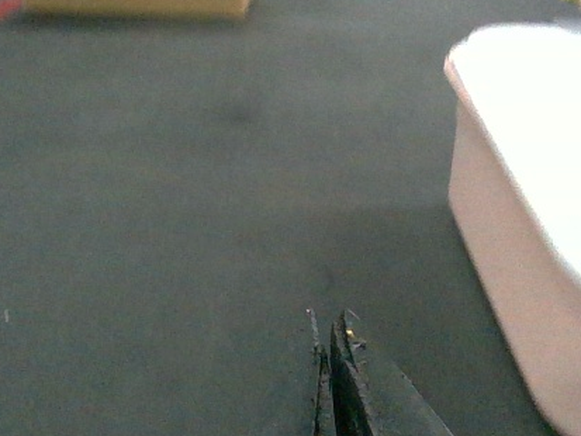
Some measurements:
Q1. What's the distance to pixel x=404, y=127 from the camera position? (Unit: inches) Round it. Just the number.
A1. 28

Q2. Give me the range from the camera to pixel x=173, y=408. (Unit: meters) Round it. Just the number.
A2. 0.34

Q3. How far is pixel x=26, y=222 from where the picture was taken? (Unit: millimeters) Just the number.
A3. 500

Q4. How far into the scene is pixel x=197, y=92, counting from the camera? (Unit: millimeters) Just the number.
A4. 784

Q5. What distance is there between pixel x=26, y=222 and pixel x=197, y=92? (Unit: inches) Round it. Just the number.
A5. 14

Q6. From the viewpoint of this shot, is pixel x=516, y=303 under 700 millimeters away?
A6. Yes.

